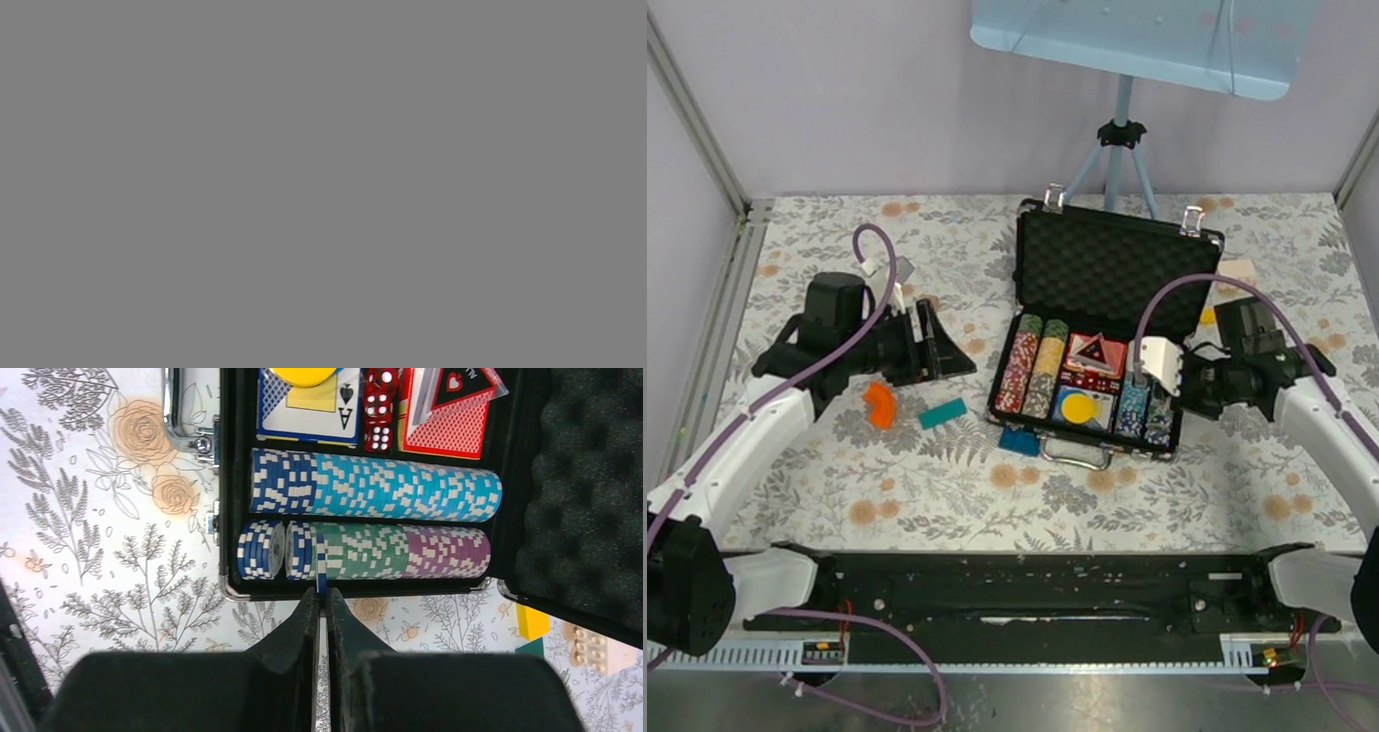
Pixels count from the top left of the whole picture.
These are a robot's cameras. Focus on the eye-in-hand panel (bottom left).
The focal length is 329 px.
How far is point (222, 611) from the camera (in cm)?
24.7
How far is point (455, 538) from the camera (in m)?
0.235
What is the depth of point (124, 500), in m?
0.214
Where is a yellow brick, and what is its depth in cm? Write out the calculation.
Location: (532, 622)
Opposite edges: (518, 623), (549, 620)
Size in pixels = sqrt((549 - 518)^2 + (623 - 620)^2) = 31 px
Real size: about 3.0 cm
Depth = focal length * real size / size in pixels = 329 * 3.0 / 31 = 31.8 cm
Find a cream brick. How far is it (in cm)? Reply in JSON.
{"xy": [594, 649], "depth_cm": 33.2}
